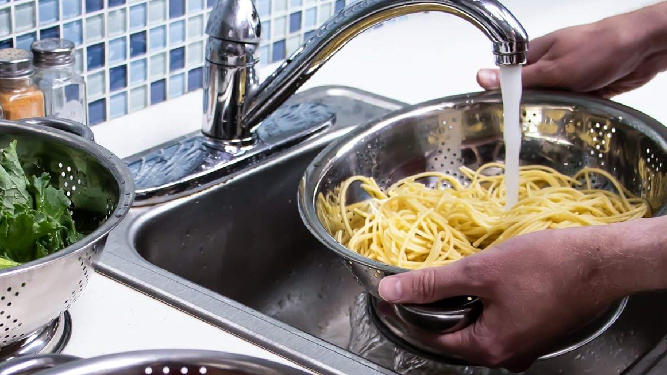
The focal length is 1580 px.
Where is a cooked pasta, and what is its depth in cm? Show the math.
Position in the image: (467, 212)
Edges: (325, 225), (643, 199)
Span in pixels = √((643 − 325)² + (225 − 199)²) = 319 px
True span ≈ 22.1 cm
Distance = focal length × true span / span in pixels = 1580 × 22.1 / 319 = 109.5 cm
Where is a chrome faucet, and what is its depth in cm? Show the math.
Position in the image: (339, 30)
Edges: (205, 61), (497, 1)
Span in pixels = √((497 − 205)² + (61 − 1)²) = 298 px
True span ≈ 21.0 cm
Distance = focal length × true span / span in pixels = 1580 × 21.0 / 298 = 111.3 cm
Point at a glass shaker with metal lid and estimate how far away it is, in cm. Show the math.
Position in the image: (60, 78)
Edges: (46, 38), (73, 120)
Span in pixels = √((73 − 46)² + (120 − 38)²) = 86 px
True span ≈ 6.0 cm
Distance = focal length × true span / span in pixels = 1580 × 6.0 / 86 = 110.2 cm
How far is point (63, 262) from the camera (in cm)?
83.7
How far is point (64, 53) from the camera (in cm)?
107.7
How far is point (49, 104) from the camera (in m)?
1.097
